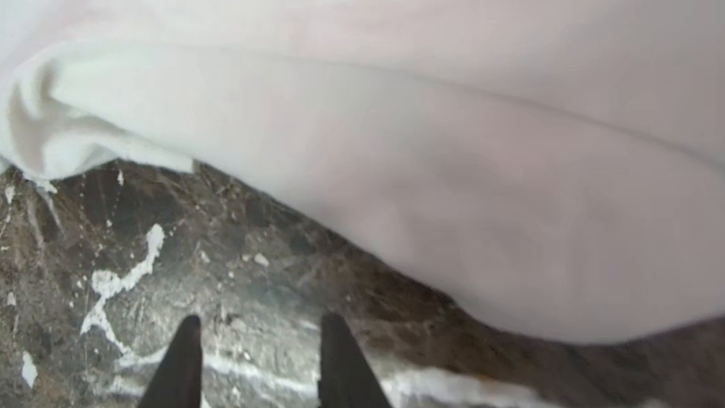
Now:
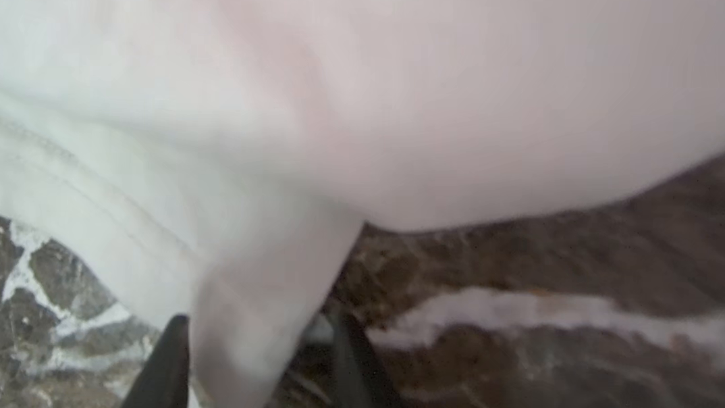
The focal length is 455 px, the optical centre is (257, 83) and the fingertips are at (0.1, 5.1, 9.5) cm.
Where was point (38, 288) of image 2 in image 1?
[108, 327]
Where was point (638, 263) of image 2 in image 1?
[554, 364]
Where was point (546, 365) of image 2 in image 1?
out of view
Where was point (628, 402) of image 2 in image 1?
out of view
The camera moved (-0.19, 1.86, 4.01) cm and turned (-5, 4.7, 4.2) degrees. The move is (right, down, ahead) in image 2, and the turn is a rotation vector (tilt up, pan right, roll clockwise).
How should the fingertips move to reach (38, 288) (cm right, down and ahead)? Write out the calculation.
In image 1: (108, 327)
Lens distortion: small
Corrected for the turn = (108, 327) rotated by (5, -4.7, -4.2) degrees = (90, 295)
Shift in x = 90 - 38 = 52 px
Pixels from centre = 90 - 257 = -167 px
Depth = (focal length * move right - pixels from centre * move ahead) / shift = (455 * (-0.19) - (-167) * 4.01) / 52 = (-86.45 - (-669.67)) / 52 = 583.22 / 52 = 11.2 cm
Right of the camera ~ -5.4 cm
Down from the camera ~ 4.7 cm
Offset = (right, down, depth) - fingertips = (-5.4, 4.7, 11.2) - (0.1, 5.1, 9.5) = (-5.5, -0.4, 1.7) cm
Between the fingers? no
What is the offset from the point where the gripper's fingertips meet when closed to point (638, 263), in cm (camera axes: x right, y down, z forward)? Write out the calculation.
In image 1: (554, 364)
Lens distortion: small
Corrected for the turn = (554, 364) rotated by (5, -4.7, -4.2) degrees = (508, 281)
Shift in x = 508 - 638 = -130 px
Pixels from centre = 508 - 257 = 251 px
Depth = (focal length * move right - pixels from centre * move ahead) / shift = (455 * (-0.19) - 251 * 4.01) / (-130) = (-86.45 - 1006.51) / (-130) = -1092.96 / (-130) = 8.4 cm
Right of the camera ~ 7.0 cm
Down from the camera ~ 3.1 cm
Offset = (right, down, depth) - fingertips = (7.0, 3.1, 8.4) - (0.1, 5.1, 9.5) = (6.9, -2.0, -1.1) cm
Between the fingers? no
